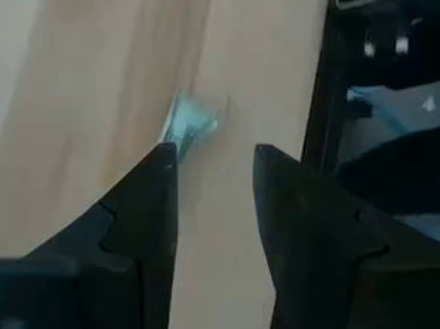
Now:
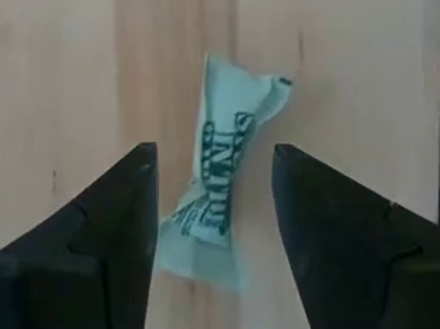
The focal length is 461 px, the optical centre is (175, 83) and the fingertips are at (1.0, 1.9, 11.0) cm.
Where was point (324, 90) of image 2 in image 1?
[238, 127]
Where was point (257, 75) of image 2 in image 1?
[203, 107]
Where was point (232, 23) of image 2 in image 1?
[194, 76]
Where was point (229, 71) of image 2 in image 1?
[187, 101]
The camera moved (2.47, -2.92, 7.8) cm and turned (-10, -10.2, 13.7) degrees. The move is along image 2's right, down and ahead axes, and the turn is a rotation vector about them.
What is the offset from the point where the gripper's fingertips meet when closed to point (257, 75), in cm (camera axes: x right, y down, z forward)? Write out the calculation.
Same point in image 1: (203, 107)
Lens distortion: small
With the camera's turn undone = (203, 107) rotated by (10, 10.2, -13.7) degrees = (282, 9)
Parallax in y = 9 - 75 = -66 px
Pixels from centre = 9 - 83 = -74 px
Depth = (focal length * move down - pixels from centre * move ahead) / parallax = (461 * (-2.92) - (-74) * 7.8) / (-66) = (-1346.12 - (-577.2)) / (-66) = -768.92 / (-66) = 11.7 cm
Right of the camera = (x - centre x) * depth / focal length = (257 - 175) * 11.7 / 461 = 2.1 cm
Down from the camera = (y - centre y) * depth / focal length = (75 - 83) * 11.7 / 461 = -0.2 cm
Offset = (right, down, depth) - fingertips = (2.1, -0.2, 11.7) - (1.0, 1.9, 11.0) = (1.1, -2.1, 0.7) cm
Between the fingers? maybe
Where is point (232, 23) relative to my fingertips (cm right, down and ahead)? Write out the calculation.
Same point in image 1: (194, 76)
Lens distortion: small
With the camera's turn undone = (194, 76) rotated by (10, 10.2, -13.7) degrees = (266, -21)
Parallax in y = -21 - 23 = -44 px
Pixels from centre = -21 - 83 = -104 px
Depth = (focal length * move down - pixels from centre * move ahead) / parallax = (461 * (-2.92) - (-104) * 7.8) / (-44) = (-1346.12 - (-811.2)) / (-44) = -534.92 / (-44) = 12.2 cm
Right of the camera = (x - centre x) * depth / focal length = (232 - 175) * 12.2 / 461 = 1.5 cm
Down from the camera = (y - centre y) * depth / focal length = (23 - 83) * 12.2 / 461 = -1.6 cm
Offset = (right, down, depth) - fingertips = (1.5, -1.6, 12.2) - (1.0, 1.9, 11.0) = (0.5, -3.5, 1.2) cm
Between the fingers? no
